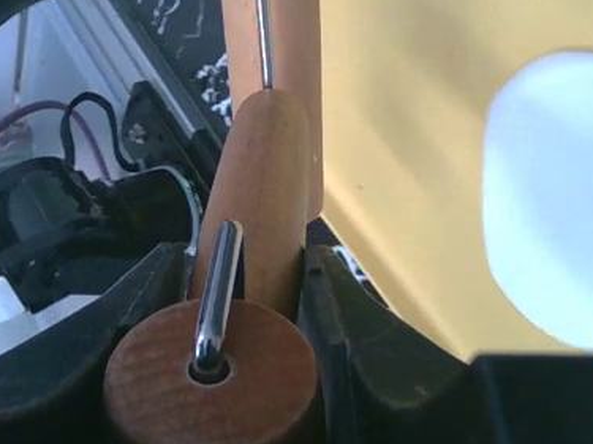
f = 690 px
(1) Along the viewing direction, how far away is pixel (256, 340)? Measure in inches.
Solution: 3.6 inches
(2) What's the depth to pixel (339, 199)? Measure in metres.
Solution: 0.370 metres
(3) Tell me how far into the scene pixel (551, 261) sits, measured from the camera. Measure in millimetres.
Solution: 278 millimetres
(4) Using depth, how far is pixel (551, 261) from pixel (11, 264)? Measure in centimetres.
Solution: 28.1 centimetres
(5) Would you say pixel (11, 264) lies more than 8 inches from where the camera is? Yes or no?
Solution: Yes
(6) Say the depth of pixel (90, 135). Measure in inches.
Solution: 22.7 inches
